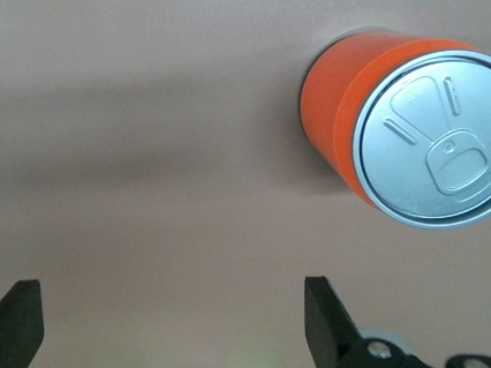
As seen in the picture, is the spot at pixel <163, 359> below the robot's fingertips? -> Yes
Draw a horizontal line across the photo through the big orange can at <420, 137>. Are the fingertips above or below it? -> Below
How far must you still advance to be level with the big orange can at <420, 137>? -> 9.1 inches
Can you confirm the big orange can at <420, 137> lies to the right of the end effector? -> Yes
